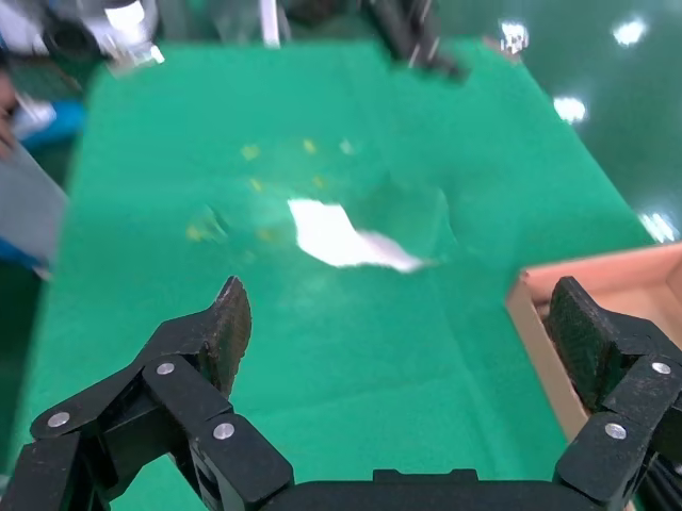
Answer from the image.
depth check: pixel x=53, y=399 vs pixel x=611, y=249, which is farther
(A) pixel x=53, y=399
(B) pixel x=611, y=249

(B)

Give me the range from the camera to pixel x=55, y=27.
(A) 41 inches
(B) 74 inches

(B)

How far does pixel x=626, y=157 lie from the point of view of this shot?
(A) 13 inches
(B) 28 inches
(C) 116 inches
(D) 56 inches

(D)

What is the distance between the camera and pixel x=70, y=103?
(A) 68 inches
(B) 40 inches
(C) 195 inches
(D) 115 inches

(A)

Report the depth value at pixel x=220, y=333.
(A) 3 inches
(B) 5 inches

(B)

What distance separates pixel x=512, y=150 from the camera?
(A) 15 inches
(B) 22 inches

(B)

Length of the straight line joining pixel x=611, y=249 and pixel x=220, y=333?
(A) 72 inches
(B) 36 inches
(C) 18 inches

(C)

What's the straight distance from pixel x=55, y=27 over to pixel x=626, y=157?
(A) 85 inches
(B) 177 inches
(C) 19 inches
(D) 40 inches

(A)

